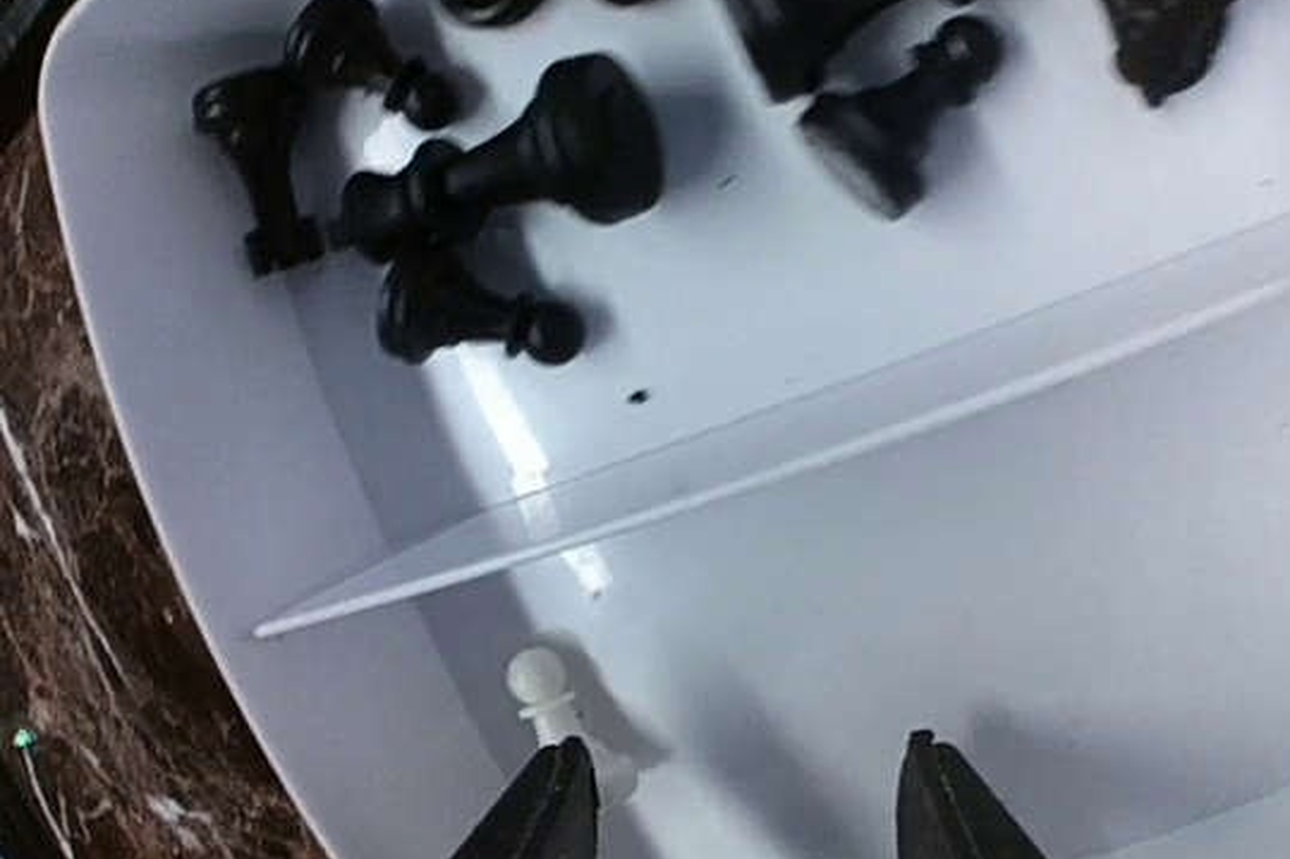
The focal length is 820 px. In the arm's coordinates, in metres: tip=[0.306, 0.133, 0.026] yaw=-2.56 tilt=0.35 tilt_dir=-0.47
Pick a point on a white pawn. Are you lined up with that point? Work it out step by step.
White pawn: pixel (534, 678)
Spot straight below the gripper: (762, 735)
Error right in the image ≈ -0.032 m
Error up in the image ≈ 0.006 m
Image right, in the arm's axes = (cos(yaw), sin(yaw)) = (cos(-2.56), sin(-2.56)) = (-0.836, -0.549)
Image up, in the arm's axes = (-sin(yaw), cos(yaw)) = (0.549, -0.836)
Move = error right · image right + error up · image up = -0.032 · (-0.836, -0.549) + 0.006 · (0.549, -0.836) = (0.030, 0.013) m
New position = tip + move = (0.306, 0.133) + (0.030, 0.013) = (0.336, 0.146) m
Distance to move = √(0.030² + 0.013²) = 0.033 m
Lined up (within 0.02 m)? 0.033 ≥ 0.02, so no
